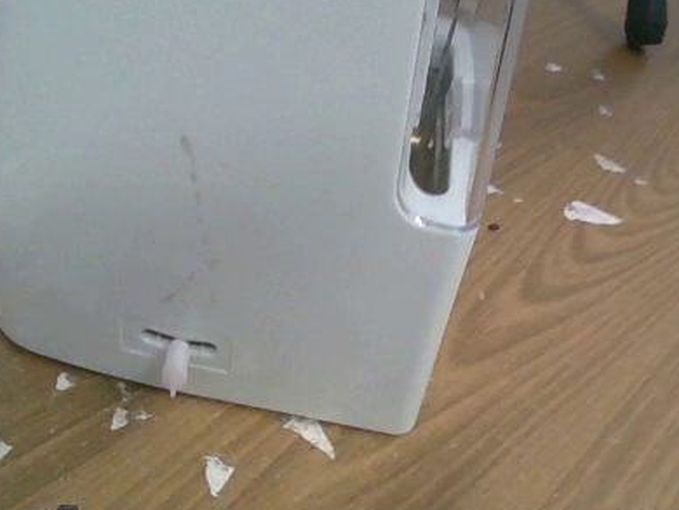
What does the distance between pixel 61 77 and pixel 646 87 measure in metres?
0.269

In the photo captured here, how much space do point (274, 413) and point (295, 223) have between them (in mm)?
58

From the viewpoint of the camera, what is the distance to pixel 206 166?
0.415ft

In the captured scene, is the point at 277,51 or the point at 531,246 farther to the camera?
the point at 531,246

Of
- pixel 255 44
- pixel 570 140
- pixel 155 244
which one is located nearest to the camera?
pixel 255 44

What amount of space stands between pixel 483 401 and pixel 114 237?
0.337 feet

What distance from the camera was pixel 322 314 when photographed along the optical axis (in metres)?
0.142

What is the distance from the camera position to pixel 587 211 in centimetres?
24.3

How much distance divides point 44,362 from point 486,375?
0.113 meters

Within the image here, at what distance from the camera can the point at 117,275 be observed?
5.61 inches

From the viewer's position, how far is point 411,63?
0.379 feet

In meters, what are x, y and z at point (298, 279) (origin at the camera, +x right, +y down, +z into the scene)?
(-0.008, 0.005, 0.137)

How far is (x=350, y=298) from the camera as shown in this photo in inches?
5.46

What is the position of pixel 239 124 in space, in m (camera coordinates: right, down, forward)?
(-0.017, -0.022, 0.122)

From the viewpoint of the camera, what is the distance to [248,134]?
0.402ft

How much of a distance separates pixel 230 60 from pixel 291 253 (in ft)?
0.121

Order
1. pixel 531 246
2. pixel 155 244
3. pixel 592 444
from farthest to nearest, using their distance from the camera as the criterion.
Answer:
1. pixel 531 246
2. pixel 592 444
3. pixel 155 244

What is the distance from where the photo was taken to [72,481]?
0.482 feet

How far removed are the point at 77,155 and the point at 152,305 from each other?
3.5 cm

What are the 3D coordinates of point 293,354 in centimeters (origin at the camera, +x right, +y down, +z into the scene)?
(-1.0, 2.2, 15.1)

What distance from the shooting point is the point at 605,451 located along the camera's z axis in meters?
0.177

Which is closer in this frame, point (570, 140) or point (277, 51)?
point (277, 51)

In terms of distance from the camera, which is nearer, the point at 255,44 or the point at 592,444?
the point at 255,44
